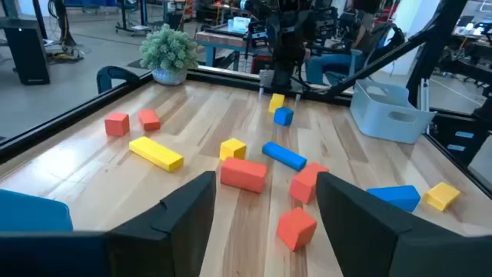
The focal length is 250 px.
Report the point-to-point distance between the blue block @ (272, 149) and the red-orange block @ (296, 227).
Roughly 18.5 cm in a straight line.
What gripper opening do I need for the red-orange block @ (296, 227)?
I'd say 4.0 cm.
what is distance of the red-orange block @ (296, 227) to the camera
Depth: 26.7 cm.
